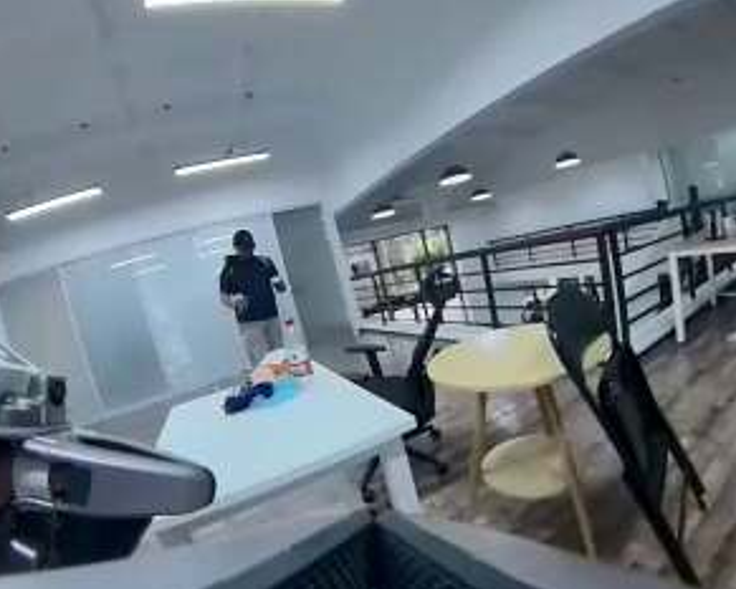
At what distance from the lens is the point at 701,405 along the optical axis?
5.097ft

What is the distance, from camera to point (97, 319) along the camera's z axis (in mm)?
4865

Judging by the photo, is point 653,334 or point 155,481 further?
point 653,334

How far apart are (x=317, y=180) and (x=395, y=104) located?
2.119m

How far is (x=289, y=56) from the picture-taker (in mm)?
3969

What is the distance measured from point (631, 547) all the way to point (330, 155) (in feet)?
20.480

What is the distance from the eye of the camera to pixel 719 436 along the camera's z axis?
1.281 m

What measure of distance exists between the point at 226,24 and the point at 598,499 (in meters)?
4.509

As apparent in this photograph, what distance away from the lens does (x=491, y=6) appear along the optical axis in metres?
2.584

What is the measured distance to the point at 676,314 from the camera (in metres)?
2.387

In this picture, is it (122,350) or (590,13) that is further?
(122,350)

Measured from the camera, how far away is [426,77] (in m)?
3.543

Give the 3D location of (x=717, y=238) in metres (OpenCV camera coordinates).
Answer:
(2.492, -0.449, 2.148)

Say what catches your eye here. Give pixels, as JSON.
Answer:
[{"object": "person", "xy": [241, 297]}]

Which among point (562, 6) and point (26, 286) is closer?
point (562, 6)

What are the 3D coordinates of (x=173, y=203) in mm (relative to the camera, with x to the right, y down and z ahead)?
(-2827, -1352, 5202)

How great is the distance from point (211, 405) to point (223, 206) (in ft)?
15.728

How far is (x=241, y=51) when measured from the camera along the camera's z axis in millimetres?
3667
